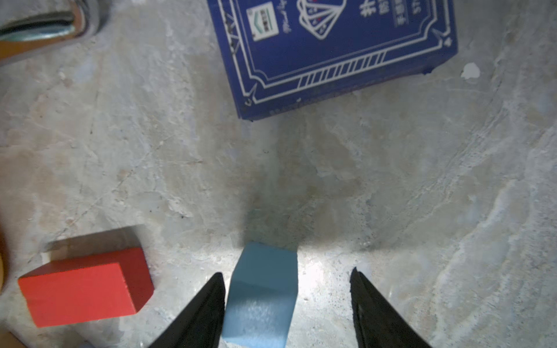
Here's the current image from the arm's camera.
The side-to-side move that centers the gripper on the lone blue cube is 0.9 cm left.
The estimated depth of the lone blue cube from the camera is 8.1 cm.
